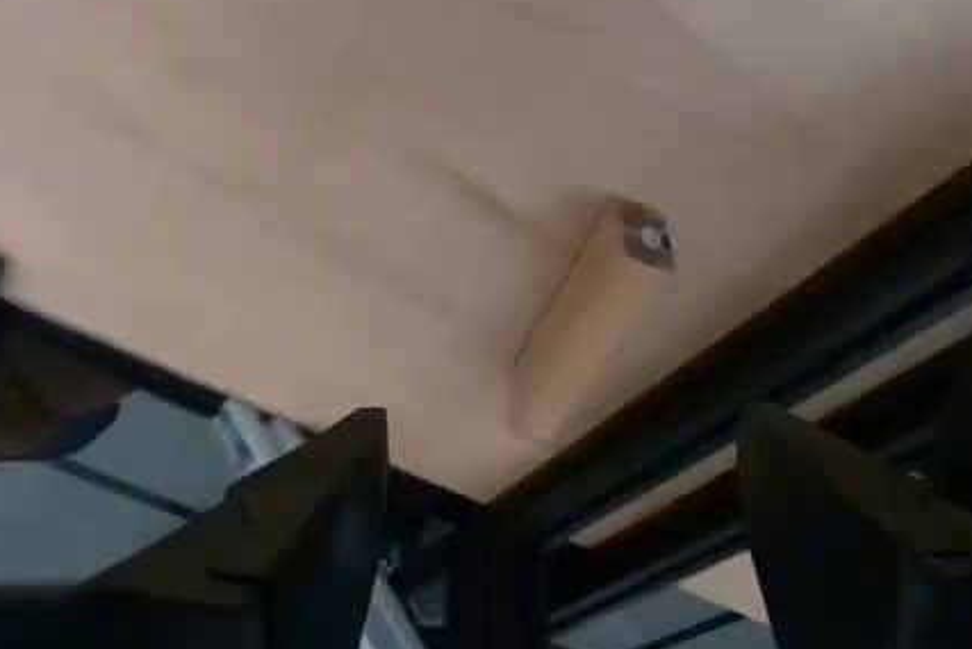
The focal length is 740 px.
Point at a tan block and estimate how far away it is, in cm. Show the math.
Position in the image: (586, 315)
Opposite edges: (550, 300), (617, 339)
Size in pixels = sqrt((617 - 550)^2 + (339 - 300)^2) = 78 px
Actual size ≈ 2.2 cm
Distance = focal length * actual size / size in pixels = 740 * 2.2 / 78 = 20.9 cm
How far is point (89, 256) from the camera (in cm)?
21.7
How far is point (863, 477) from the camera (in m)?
0.08
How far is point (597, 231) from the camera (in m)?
0.20
